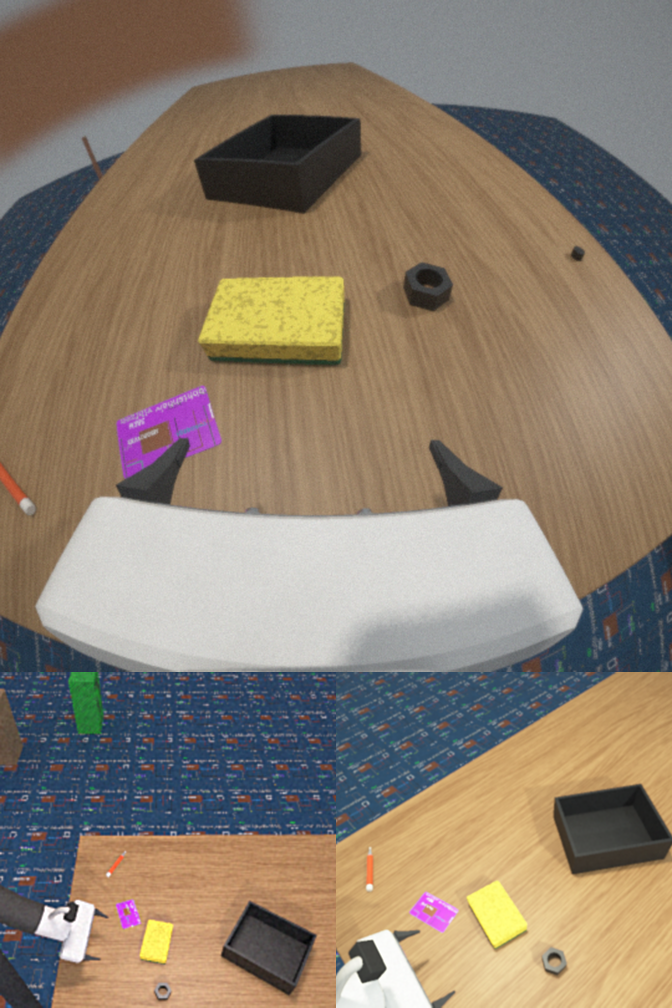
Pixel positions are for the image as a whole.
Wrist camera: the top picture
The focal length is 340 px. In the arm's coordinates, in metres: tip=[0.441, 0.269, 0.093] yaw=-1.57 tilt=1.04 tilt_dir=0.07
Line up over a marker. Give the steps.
Marker: at (10, 485)
Where the gripper would land if it went straight down: (322, 485)
Offset right in the picture ≈ -0.278 m
Offset up in the picture ≈ -0.035 m
Picture right, in the arm's axes = (cos(yaw), sin(yaw)) = (cos(-1.57), sin(-1.57)) = (0.001, -1.000)
Picture up, in the arm's axes = (-sin(yaw), cos(yaw)) = (1.000, 0.001)
Move = offset right · picture right + offset up · picture up = -0.278 · (0.001, -1.000) + (-0.035) · (1.000, 0.001) = (-0.035, 0.278) m
Goal = tip + move = (0.441, 0.269) + (-0.035, 0.278) = (0.406, 0.547) m
Distance to move = √((-0.035)² + 0.278²) = 0.280 m
Lined up to begin with (within 0.02 m)? 0.280 ≥ 0.02, so no
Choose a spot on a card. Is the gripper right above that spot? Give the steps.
Card: at (165, 428)
Where the gripper would land if it went straight down: (322, 485)
Offset right in the picture ≈ -0.121 m
Offset up in the picture ≈ 0.040 m
Picture right, in the arm's axes = (cos(yaw), sin(yaw)) = (cos(-1.57), sin(-1.57)) = (0.001, -1.000)
Picture up, in the arm's axes = (-sin(yaw), cos(yaw)) = (1.000, 0.001)
Move = offset right · picture right + offset up · picture up = -0.121 · (0.001, -1.000) + 0.040 · (1.000, 0.001) = (0.040, 0.121) m
Goal = tip + move = (0.441, 0.269) + (0.040, 0.121) = (0.481, 0.390) m
Distance to move = √(0.040² + 0.121²) = 0.127 m
Lined up (within 0.02 m)? 0.127 ≥ 0.02, so no
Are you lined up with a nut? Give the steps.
Nut: at (429, 279)
Where the gripper would land if it went straight down: (322, 485)
Offset right in the picture ≈ 0.102 m
Offset up in the picture ≈ 0.177 m
Picture right, in the arm's axes = (cos(yaw), sin(yaw)) = (cos(-1.57), sin(-1.57)) = (0.001, -1.000)
Picture up, in the arm's axes = (-sin(yaw), cos(yaw)) = (1.000, 0.001)
Move = offset right · picture right + offset up · picture up = 0.102 · (0.001, -1.000) + 0.177 · (1.000, 0.001) = (0.177, -0.102) m
Goal = tip + move = (0.441, 0.269) + (0.177, -0.102) = (0.618, 0.167) m
Distance to move = √(0.177² + (-0.102)²) = 0.204 m
Lined up (within 0.02 m)? 0.204 ≥ 0.02, so no
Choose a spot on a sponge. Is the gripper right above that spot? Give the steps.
Sponge: at (275, 321)
Where the gripper would land if it went straight down: (322, 485)
Offset right in the picture ≈ -0.033 m
Offset up in the picture ≈ 0.118 m
Picture right, in the arm's axes = (cos(yaw), sin(yaw)) = (cos(-1.57), sin(-1.57)) = (0.001, -1.000)
Picture up, in the arm's axes = (-sin(yaw), cos(yaw)) = (1.000, 0.001)
Move = offset right · picture right + offset up · picture up = -0.033 · (0.001, -1.000) + 0.118 · (1.000, 0.001) = (0.118, 0.033) m
Goal = tip + move = (0.441, 0.269) + (0.118, 0.033) = (0.559, 0.302) m
Distance to move = √(0.118² + 0.033²) = 0.123 m
Lined up (within 0.02 m)? 0.123 ≥ 0.02, so no
